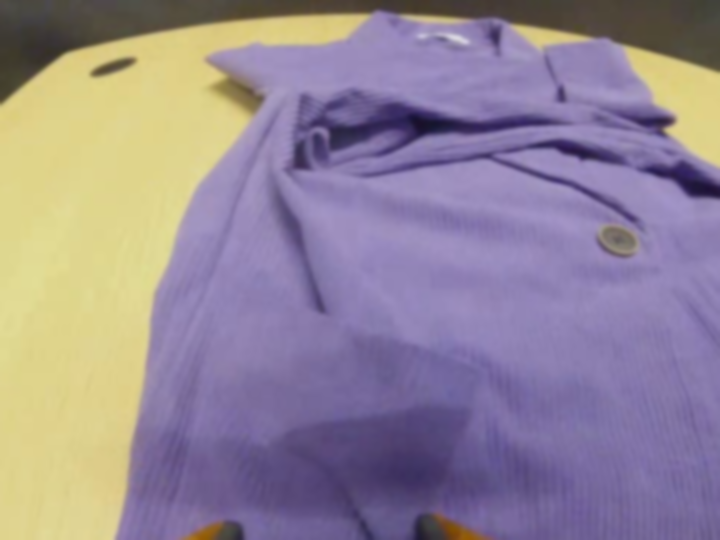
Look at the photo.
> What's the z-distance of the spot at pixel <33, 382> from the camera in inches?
Approximately 7.3in.
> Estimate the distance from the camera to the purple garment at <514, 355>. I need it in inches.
Approximately 7.2in.
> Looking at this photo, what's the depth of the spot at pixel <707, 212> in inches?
Approximately 9.9in.
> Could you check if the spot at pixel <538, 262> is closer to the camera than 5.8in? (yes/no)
No.
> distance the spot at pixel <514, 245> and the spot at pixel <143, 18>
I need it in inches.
Approximately 27.0in.
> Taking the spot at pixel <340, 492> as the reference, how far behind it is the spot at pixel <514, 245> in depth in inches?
Approximately 3.3in.
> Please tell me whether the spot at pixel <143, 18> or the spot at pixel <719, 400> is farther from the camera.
The spot at pixel <143, 18>.
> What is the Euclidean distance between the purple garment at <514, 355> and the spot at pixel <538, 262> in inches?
Approximately 2.4in.
